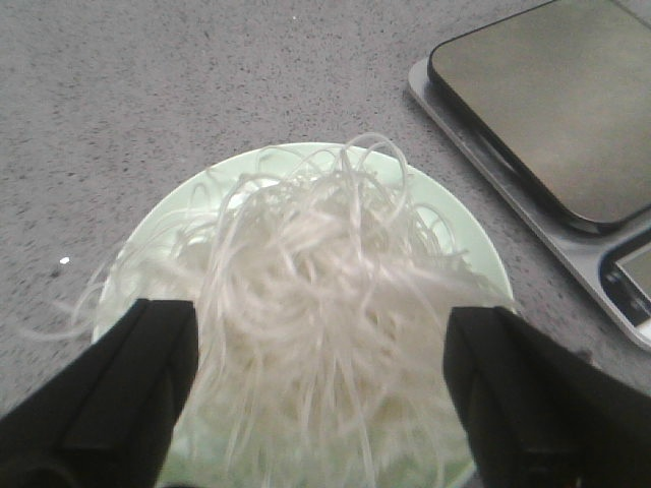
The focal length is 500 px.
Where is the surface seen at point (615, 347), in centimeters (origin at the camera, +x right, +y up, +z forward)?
(13.0, -5.6, 22.6)

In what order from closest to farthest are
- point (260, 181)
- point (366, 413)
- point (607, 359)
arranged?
point (366, 413), point (607, 359), point (260, 181)

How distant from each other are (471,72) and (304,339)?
0.582ft

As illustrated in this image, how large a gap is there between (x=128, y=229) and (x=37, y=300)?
0.055 meters

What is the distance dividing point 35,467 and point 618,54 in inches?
12.72

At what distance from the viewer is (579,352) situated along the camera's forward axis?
22.5 cm

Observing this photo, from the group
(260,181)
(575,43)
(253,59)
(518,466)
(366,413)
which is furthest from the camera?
(253,59)

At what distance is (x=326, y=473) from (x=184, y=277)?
107mm

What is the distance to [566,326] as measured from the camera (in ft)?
0.761

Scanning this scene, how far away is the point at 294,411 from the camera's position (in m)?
0.182

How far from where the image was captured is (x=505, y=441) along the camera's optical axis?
0.255 ft

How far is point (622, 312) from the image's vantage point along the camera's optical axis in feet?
0.699

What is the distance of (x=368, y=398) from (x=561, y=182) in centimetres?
13.5

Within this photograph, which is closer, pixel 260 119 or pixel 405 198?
pixel 405 198

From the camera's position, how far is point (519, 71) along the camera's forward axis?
0.276m

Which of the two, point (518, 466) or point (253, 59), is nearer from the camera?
point (518, 466)

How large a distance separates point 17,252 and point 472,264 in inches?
9.14

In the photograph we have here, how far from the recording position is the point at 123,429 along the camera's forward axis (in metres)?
0.073

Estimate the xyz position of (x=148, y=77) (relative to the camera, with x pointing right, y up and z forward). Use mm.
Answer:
(-120, 97, 338)

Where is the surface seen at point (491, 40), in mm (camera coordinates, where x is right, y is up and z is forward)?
(96, 105, 291)

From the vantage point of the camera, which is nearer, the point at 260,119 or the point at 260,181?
the point at 260,181

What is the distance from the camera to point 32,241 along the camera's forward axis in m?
0.267

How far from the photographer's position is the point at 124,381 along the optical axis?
83 millimetres
